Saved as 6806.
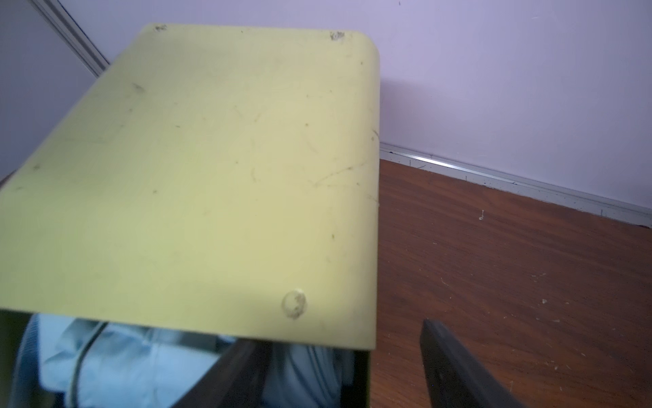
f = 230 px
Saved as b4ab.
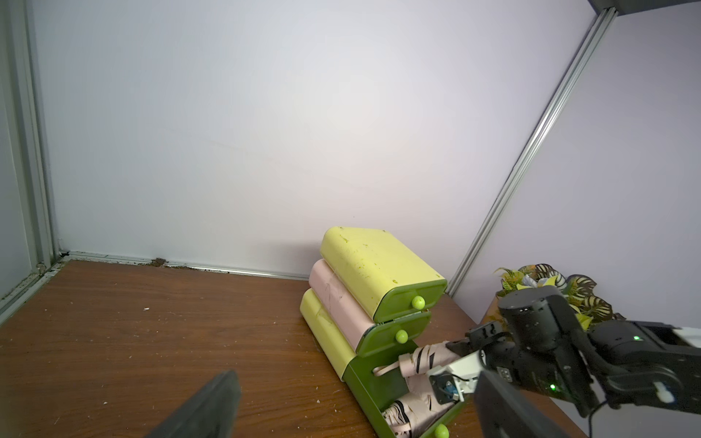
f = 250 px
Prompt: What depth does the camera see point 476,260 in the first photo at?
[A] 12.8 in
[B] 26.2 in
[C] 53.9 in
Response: A

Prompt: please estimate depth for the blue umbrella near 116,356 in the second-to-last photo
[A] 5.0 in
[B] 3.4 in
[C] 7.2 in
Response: B

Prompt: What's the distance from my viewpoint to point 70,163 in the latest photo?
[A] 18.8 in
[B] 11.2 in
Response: A

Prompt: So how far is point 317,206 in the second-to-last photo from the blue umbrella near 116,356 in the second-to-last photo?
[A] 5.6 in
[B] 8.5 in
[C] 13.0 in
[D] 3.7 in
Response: D

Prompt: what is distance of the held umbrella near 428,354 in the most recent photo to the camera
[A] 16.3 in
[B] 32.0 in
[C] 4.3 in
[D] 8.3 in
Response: A

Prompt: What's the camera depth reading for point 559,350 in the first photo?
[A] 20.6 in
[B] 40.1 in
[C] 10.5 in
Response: C

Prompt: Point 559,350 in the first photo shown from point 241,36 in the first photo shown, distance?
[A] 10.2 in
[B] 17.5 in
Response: B

